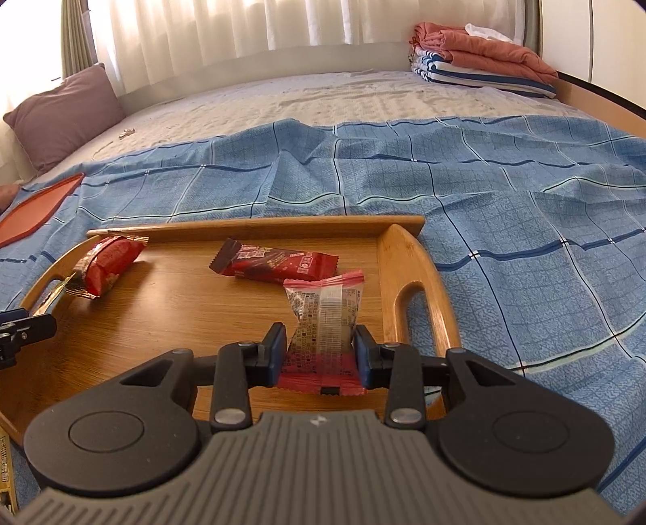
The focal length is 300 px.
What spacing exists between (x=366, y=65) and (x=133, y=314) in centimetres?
138.9

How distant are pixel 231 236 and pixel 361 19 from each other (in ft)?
4.194

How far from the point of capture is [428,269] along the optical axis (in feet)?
0.600

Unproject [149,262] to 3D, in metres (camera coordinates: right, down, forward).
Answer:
(-0.164, 0.005, 0.258)

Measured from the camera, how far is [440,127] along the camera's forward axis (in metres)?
0.425

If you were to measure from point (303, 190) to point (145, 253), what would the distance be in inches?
7.08

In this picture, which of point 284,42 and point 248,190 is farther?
point 284,42

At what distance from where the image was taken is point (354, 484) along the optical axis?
38 mm

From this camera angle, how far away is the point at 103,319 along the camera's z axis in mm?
209

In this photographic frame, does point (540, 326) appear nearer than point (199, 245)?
Yes

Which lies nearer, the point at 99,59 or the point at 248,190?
the point at 248,190

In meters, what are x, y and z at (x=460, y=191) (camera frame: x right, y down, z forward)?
(0.153, -0.072, 0.298)

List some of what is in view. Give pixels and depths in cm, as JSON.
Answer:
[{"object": "smooth bamboo tray", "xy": [408, 258], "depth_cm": 20.5}]

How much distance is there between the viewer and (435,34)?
829mm

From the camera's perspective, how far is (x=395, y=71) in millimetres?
1190

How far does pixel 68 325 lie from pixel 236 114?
2.285 ft

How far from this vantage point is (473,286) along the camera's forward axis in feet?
0.660

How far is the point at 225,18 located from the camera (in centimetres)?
101.2
